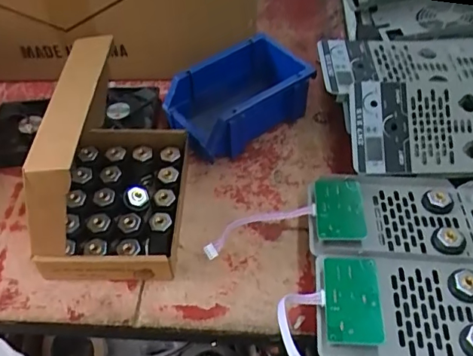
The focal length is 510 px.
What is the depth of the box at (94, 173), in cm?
48.3
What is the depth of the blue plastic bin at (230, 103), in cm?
60.5
